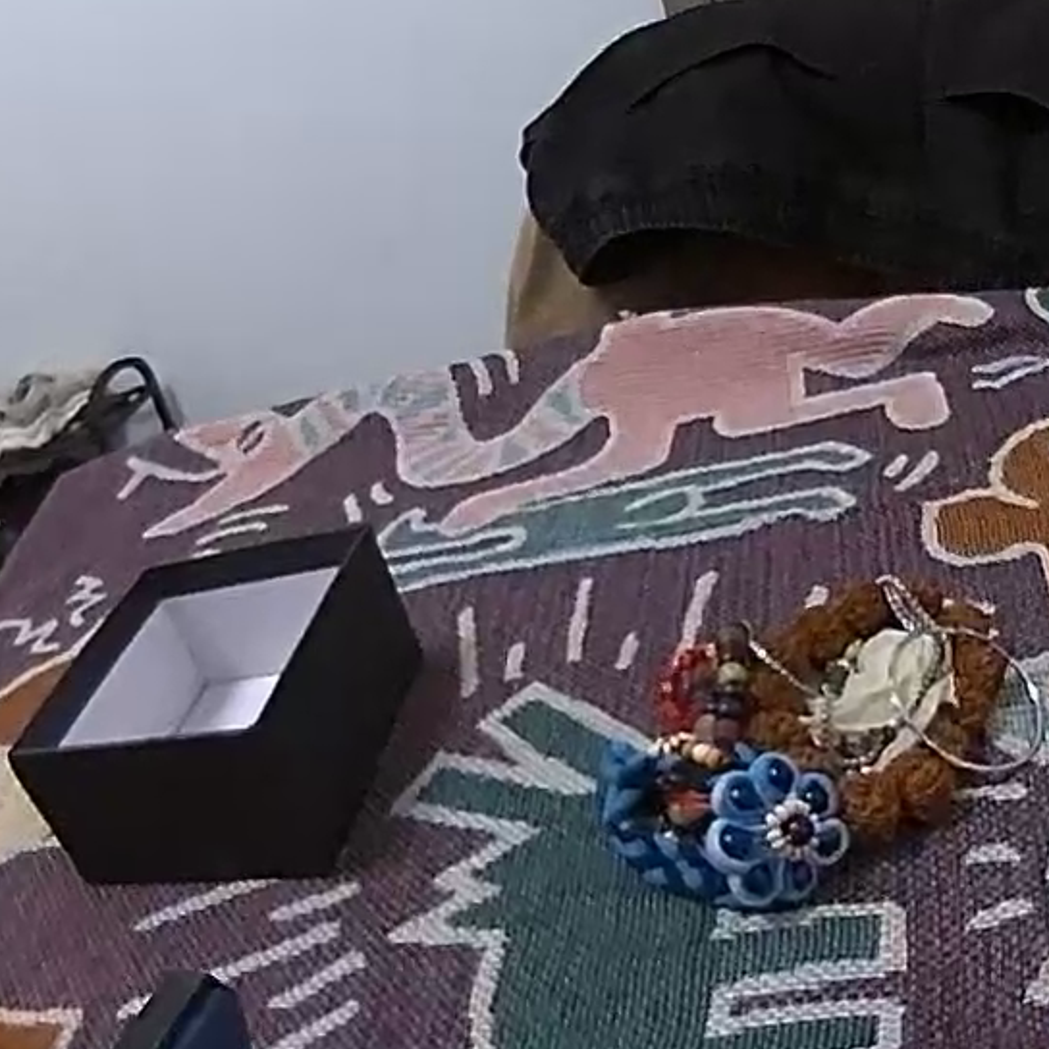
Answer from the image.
Would the black jewelry box at <209, 737> have to move rightward in the picture to reach its centre? Return JSON.
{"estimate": "yes"}
For a product photo, which of the black jewelry box at <209, 737> or the flower at <776, 833> would need the bigger light tent? Return JSON.
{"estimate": "the black jewelry box"}
Does the black jewelry box at <209, 737> need a smaller clear spot on the shelf than the flower at <776, 833> before the robot sets it down? Return JSON.
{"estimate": "no"}
Is more or less of the dark jacket at <914, 128> found on the photo's right half than on its left half? Return JSON.
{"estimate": "more"}
To centre the black jewelry box at <209, 737> in the shot, which way should the camera pan, right or left? Return JSON.
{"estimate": "left"}
A scanner reads this picture one horizontal line at a time, beginning with the bottom line. Which of the flower at <776, 833> or the dark jacket at <914, 128> does it reach first? Return JSON.
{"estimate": "the flower"}
